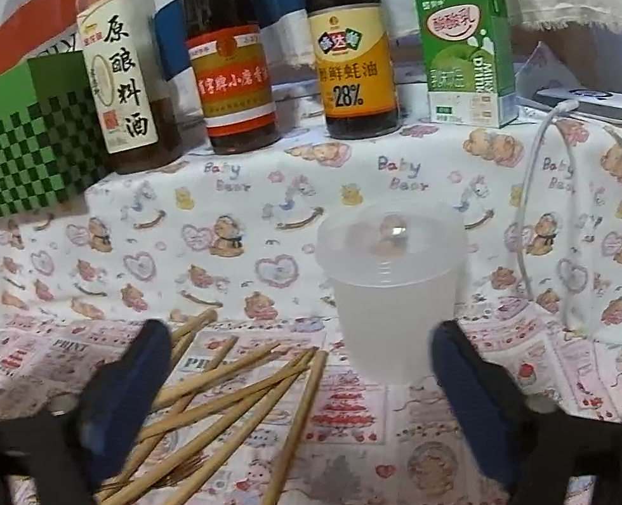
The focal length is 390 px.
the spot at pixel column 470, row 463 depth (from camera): 7.2 inches.
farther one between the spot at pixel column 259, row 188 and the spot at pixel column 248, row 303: The spot at pixel column 248, row 303.
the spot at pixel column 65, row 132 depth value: 11.0 inches.
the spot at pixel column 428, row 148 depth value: 10.2 inches.
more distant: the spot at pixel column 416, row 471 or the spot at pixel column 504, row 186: The spot at pixel column 504, row 186.
